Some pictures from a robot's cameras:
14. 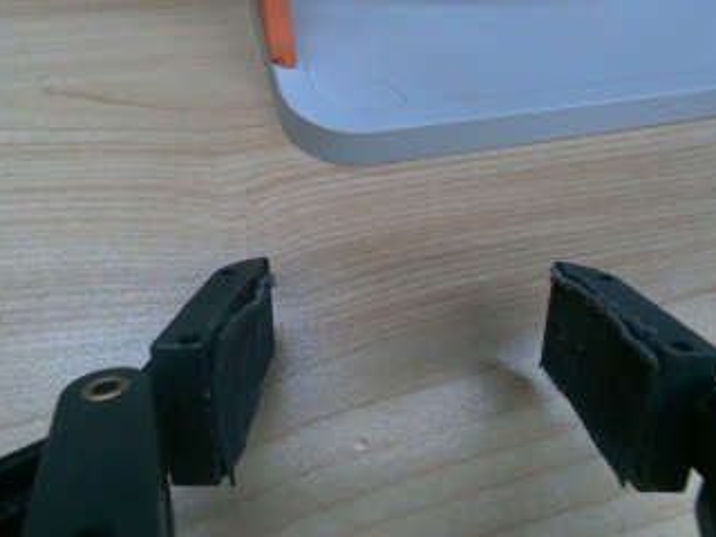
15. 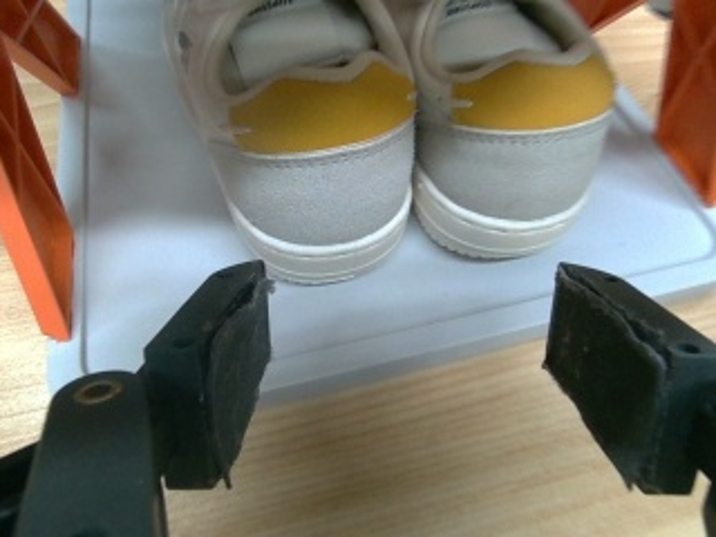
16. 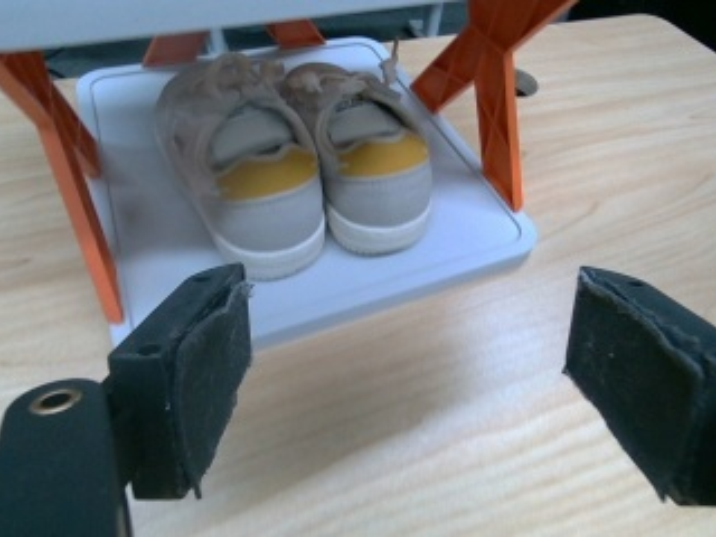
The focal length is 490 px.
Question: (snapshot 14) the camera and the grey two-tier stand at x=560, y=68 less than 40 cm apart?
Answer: yes

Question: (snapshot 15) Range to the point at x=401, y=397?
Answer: approx. 15.3 cm

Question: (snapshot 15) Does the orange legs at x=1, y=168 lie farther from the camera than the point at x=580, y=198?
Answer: no

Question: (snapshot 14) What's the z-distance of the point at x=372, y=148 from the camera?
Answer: approx. 13.4 cm

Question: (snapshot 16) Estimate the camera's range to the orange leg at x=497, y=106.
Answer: approx. 29.0 cm

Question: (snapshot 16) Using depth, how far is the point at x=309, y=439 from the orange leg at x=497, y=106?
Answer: approx. 21.6 cm

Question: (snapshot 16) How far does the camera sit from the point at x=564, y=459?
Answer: approx. 22.2 cm

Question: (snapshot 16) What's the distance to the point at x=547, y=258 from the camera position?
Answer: approx. 29.8 cm

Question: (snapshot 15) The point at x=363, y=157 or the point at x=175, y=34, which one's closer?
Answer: the point at x=363, y=157

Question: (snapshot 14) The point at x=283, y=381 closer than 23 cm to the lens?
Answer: yes

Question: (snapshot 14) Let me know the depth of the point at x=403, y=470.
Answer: approx. 9.7 cm

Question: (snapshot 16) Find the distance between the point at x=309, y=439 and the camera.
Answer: approx. 21.8 cm

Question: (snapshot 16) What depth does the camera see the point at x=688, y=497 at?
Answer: approx. 6.9 cm

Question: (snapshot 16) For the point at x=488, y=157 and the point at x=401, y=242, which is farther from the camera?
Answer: the point at x=488, y=157

